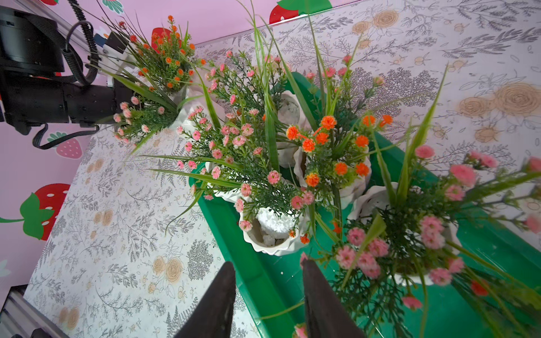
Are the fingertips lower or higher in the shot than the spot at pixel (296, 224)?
lower
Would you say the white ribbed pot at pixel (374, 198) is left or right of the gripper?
right
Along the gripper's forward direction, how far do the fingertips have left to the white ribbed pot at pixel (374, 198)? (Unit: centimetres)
9.9
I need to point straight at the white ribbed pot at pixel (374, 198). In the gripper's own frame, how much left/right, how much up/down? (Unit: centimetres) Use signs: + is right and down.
[+11.0, +2.8]
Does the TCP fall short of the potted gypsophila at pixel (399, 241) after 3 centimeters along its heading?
yes
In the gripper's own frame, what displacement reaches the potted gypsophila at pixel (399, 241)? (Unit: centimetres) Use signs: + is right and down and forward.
[+9.7, +2.2, +4.1]
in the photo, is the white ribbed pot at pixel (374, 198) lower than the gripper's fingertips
no
